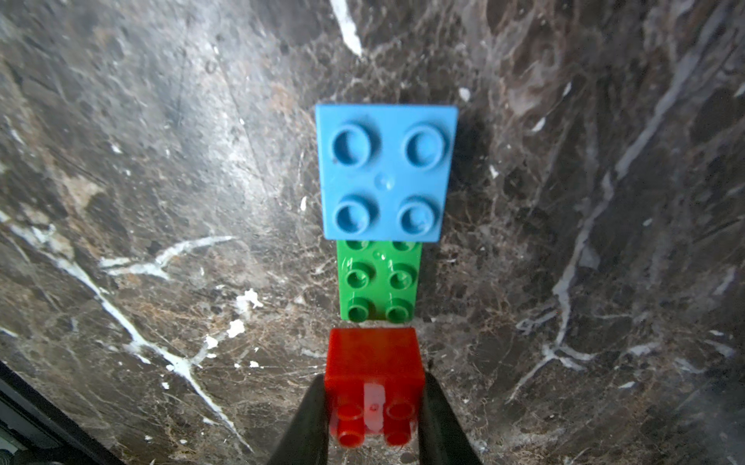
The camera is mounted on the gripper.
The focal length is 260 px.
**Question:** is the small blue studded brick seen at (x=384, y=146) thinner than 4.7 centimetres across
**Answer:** Yes.

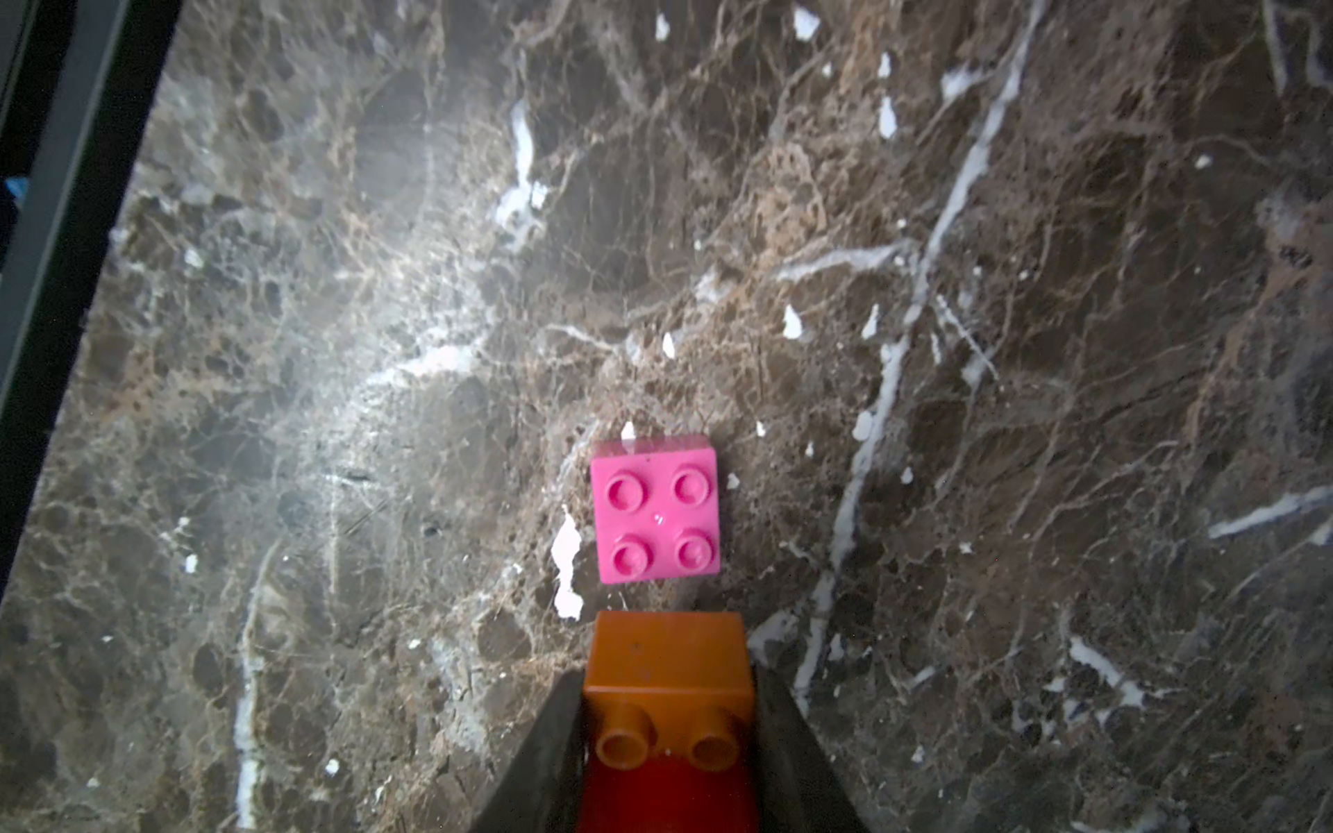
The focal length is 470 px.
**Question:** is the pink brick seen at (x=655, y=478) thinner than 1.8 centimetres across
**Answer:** No.

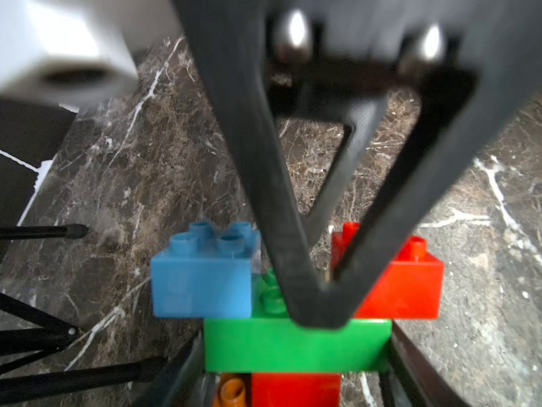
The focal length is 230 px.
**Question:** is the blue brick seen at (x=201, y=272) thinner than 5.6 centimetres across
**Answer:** Yes.

